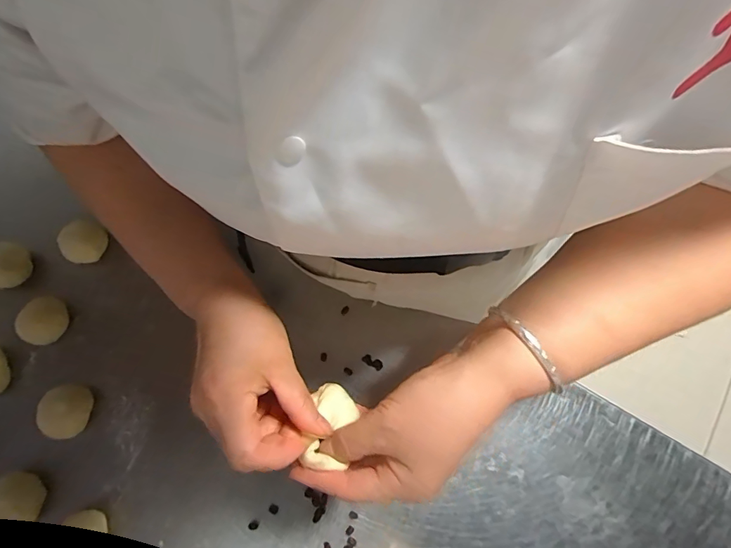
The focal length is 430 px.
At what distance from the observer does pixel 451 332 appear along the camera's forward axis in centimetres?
56.3

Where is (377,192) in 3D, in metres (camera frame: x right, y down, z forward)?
(0.005, -0.038, 0.200)

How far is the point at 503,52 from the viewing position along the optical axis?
6.13 inches

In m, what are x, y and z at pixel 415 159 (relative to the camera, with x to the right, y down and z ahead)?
(0.020, -0.049, 0.187)

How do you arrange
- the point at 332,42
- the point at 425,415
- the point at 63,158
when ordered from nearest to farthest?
the point at 332,42
the point at 425,415
the point at 63,158

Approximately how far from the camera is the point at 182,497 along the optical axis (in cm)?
43.9

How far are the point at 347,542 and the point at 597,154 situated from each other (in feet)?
1.424

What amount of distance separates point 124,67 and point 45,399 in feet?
1.310

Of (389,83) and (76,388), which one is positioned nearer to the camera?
(389,83)

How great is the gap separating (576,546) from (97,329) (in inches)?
22.58

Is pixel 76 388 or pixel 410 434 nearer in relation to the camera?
pixel 410 434

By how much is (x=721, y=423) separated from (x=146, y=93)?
187.4 cm

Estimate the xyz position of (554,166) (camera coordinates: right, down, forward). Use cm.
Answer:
(7.8, -4.5, 18.8)

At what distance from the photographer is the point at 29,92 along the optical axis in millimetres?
241

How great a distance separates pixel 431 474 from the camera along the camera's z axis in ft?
0.839

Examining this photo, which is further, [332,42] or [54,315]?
[54,315]

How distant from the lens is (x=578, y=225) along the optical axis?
0.715 feet

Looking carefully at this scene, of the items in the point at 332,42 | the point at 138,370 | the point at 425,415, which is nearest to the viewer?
the point at 332,42

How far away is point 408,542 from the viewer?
453 mm

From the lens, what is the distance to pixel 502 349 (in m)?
0.266

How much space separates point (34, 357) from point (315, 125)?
482mm

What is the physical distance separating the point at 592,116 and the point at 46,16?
216 millimetres

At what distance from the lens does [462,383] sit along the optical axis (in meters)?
0.261
